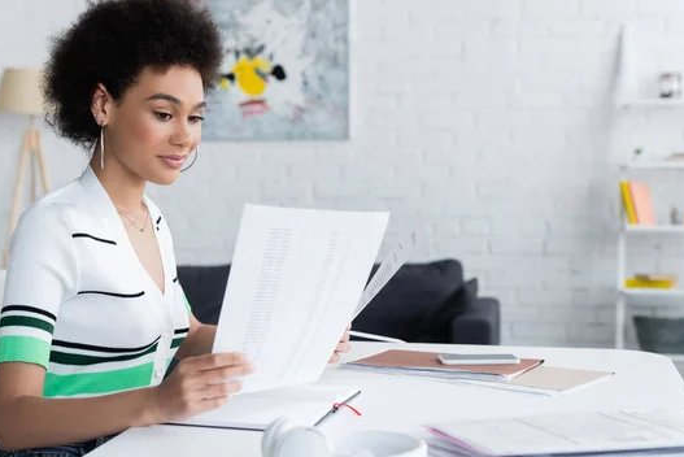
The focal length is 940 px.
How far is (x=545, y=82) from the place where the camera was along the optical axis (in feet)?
14.0

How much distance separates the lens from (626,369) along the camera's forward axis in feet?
5.22

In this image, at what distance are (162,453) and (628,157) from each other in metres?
3.55

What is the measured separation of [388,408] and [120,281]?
1.49 feet

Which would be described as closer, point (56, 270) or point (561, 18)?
point (56, 270)

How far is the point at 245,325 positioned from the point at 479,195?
334 centimetres

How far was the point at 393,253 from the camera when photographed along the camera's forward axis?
4.70 feet

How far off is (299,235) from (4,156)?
3931 mm

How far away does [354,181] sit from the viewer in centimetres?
444

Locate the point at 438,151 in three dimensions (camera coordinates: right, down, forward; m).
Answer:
(0.45, -0.36, 4.36)

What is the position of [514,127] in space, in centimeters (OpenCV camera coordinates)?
(79, -46, 431)

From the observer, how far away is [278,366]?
1.21 metres

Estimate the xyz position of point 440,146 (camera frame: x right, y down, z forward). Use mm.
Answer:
(458, -383, 4364)

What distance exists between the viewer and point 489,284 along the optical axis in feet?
14.2

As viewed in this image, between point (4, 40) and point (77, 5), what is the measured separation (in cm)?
41

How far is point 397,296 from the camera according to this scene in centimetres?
357

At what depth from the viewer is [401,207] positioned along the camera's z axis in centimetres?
439

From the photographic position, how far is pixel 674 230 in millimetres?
4001

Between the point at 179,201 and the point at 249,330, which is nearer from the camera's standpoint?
the point at 249,330

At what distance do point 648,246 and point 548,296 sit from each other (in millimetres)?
504

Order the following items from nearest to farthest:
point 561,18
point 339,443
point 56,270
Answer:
point 339,443 → point 56,270 → point 561,18

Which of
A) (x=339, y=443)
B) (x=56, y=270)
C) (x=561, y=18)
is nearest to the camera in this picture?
(x=339, y=443)

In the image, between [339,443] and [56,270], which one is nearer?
[339,443]
